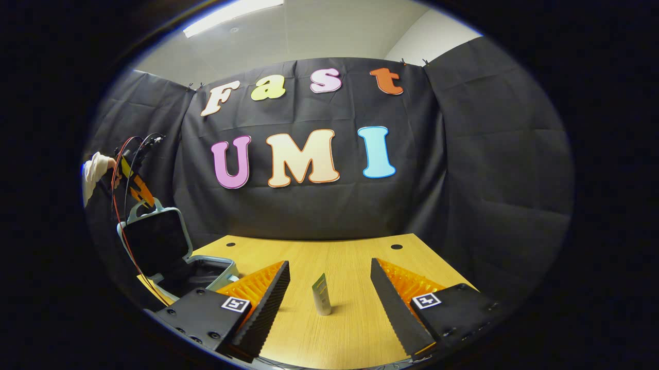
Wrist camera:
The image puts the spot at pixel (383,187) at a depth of 82.8 centimetres.
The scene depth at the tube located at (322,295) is 29.7 centimetres.
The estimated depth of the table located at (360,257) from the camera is 66.3 centimetres.
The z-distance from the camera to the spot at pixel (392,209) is 83.5 centimetres.
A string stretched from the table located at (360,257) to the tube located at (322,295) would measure 40.1 centimetres.
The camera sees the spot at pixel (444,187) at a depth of 81.2 centimetres.
